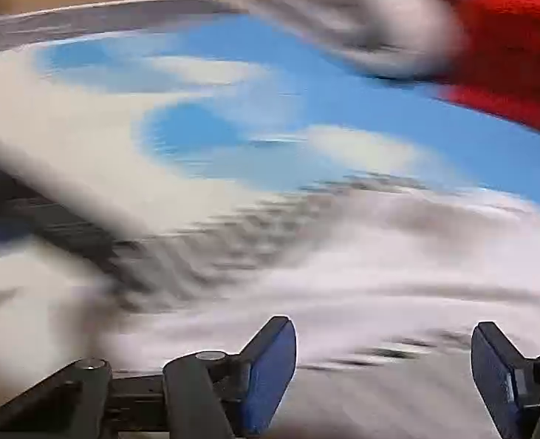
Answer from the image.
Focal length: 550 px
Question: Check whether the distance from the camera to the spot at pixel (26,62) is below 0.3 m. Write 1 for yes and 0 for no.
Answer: 0

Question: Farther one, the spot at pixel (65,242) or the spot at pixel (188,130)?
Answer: the spot at pixel (188,130)

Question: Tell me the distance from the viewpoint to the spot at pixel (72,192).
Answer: 0.509 m

